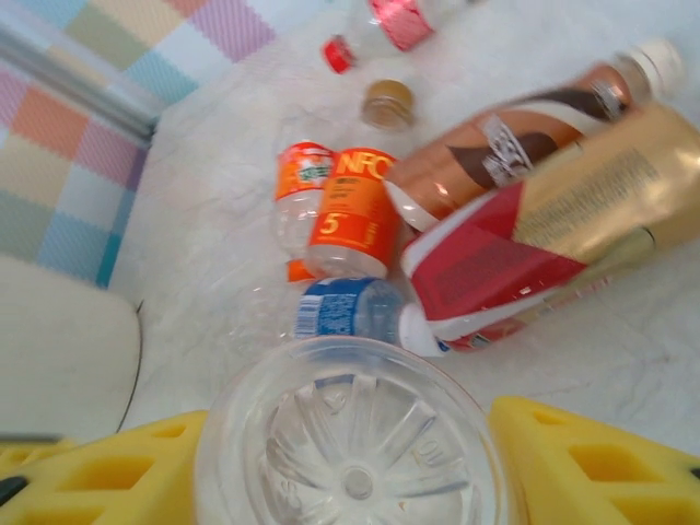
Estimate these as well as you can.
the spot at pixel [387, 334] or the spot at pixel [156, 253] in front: the spot at pixel [387, 334]
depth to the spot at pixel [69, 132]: 68 cm
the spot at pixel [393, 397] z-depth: 8 cm
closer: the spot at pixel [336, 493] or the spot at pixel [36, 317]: the spot at pixel [336, 493]
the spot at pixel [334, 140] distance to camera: 36 cm
